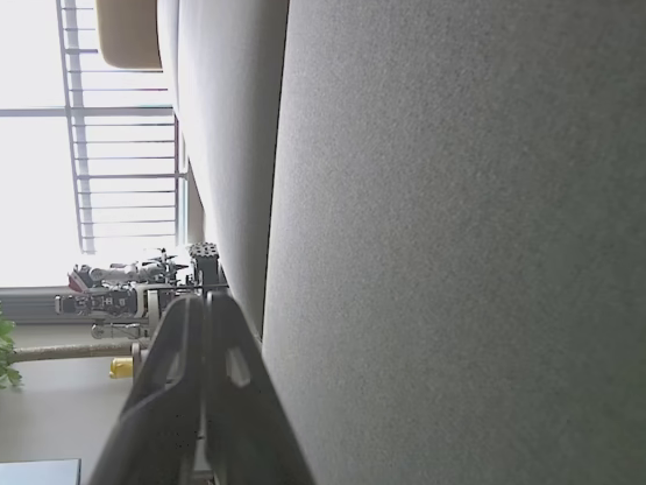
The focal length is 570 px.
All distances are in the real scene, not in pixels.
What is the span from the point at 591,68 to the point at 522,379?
0.278 ft

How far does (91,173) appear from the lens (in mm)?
3196

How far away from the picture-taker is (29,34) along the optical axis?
275.7cm

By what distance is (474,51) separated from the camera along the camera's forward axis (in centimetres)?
19.0

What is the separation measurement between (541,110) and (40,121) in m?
3.343

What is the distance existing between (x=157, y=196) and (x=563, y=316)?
3.371 m

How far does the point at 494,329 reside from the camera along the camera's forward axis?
19.0 centimetres

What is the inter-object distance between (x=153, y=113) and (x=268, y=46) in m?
2.701

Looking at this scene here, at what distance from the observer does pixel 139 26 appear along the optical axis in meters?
2.158

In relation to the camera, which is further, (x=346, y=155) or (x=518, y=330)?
(x=346, y=155)

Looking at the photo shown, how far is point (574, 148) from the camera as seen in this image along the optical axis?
0.513ft

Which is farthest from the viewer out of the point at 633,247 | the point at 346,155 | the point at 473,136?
the point at 346,155

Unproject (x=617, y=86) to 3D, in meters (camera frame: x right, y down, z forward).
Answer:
(0.065, -0.035, 0.144)

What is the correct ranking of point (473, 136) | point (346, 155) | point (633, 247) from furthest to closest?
1. point (346, 155)
2. point (473, 136)
3. point (633, 247)

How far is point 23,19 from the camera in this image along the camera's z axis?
271.4cm

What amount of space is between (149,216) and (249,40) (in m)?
2.957

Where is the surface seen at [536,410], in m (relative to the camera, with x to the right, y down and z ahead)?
(0.056, 0.045, 0.173)

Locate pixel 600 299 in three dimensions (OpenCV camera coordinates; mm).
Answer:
(63, 13, 151)

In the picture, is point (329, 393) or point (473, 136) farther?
point (329, 393)

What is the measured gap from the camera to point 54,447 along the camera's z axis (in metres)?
2.759

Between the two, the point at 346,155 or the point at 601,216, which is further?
the point at 346,155

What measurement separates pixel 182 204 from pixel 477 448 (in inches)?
130.45

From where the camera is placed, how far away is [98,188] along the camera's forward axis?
325.1cm
